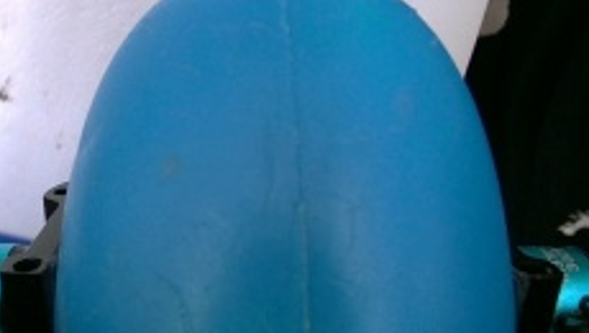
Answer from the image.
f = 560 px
**Range to the bottle at column 282, row 193? Use a full sentence.**
Looking through the camera, the bottle at column 282, row 193 is about 71 millimeters away.

**Guess how far the spot at column 88, row 224 is from the lens. Use a full sentence.**
The distance between the camera and the spot at column 88, row 224 comes out to 72 millimeters.

**How far back from the lens is the spot at column 454, row 113? Use a full sentence.**
The distance from the camera to the spot at column 454, row 113 is 84 millimeters.

